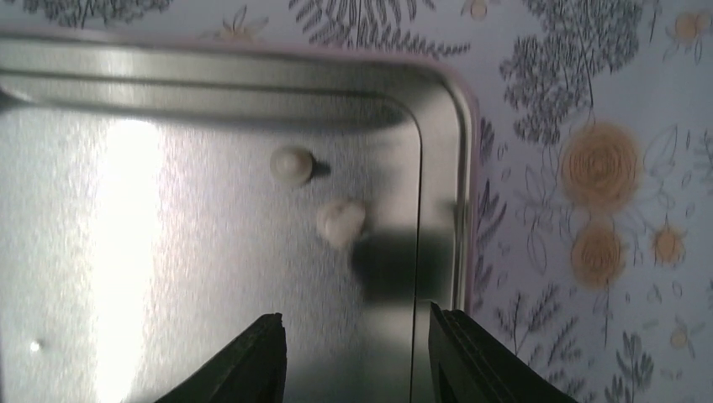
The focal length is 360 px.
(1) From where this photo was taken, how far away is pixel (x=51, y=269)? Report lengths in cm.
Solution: 13.3 cm or so.
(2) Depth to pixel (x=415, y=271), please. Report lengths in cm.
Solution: 15.3 cm from the camera.
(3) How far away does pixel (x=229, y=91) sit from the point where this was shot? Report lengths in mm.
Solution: About 137 mm.
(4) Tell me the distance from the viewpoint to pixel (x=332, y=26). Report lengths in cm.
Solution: Depth: 14.5 cm.
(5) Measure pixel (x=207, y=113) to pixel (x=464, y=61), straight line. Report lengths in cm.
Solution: Around 10.8 cm, point to point.
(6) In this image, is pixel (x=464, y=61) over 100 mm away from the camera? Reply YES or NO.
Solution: YES
